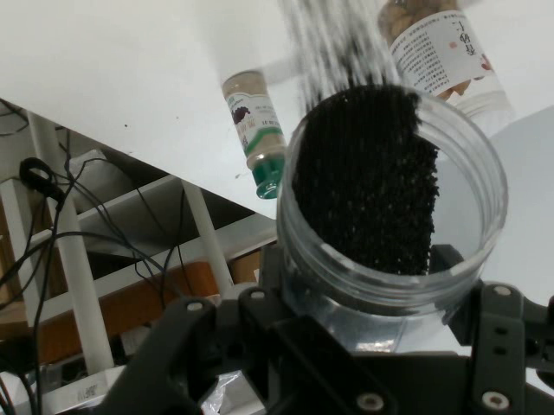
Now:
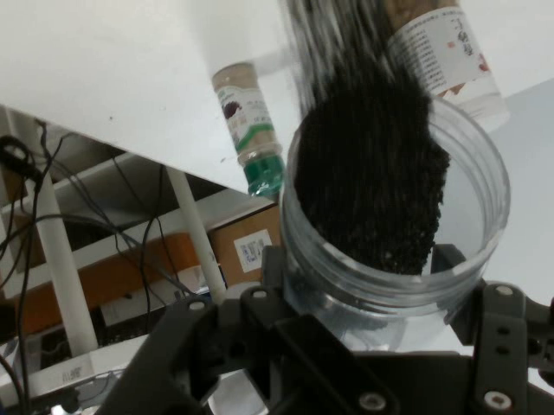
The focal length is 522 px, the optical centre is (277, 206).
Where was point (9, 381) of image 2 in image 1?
[26, 400]
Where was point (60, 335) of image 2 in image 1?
[80, 364]
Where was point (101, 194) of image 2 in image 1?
[124, 223]
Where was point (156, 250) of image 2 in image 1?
[176, 278]
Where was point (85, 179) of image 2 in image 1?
[111, 208]
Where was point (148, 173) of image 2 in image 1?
[170, 202]
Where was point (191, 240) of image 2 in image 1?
[211, 268]
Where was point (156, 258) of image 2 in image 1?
[176, 286]
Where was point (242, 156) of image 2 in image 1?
[251, 159]
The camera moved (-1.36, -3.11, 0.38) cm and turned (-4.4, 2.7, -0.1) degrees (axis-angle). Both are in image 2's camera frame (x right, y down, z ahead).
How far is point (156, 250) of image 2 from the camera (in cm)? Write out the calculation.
In image 1: (176, 278)
Lens distortion: small
Without the rotation = (176, 278) rotated by (4.4, -2.7, 0.1) degrees = (151, 238)
Shift in y = 238 − 250 = -12 px
Pixels from centre = 238 − 206 = 32 px
Depth = (focal length × move down − pixels from centre × move ahead) / shift = (522 × (-3.11) − 32 × 0.38) / (-12) = (-1623.42 − 12.16) / (-12) = -1635.58 / (-12) = 136.3 cm
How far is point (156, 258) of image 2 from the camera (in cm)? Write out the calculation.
In image 1: (176, 286)
Lens distortion: small
Without the rotation = (176, 286) rotated by (4.4, -2.7, 0.1) degrees = (151, 246)
Shift in y = 246 − 258 = -12 px
Pixels from centre = 246 − 206 = 40 px
Depth = (focal length × move down − pixels from centre × move ahead) / shift = (522 × (-3.11) − 40 × 0.38) / (-12) = (-1623.42 − 15.2) / (-12) = -1638.62 / (-12) = 136.6 cm
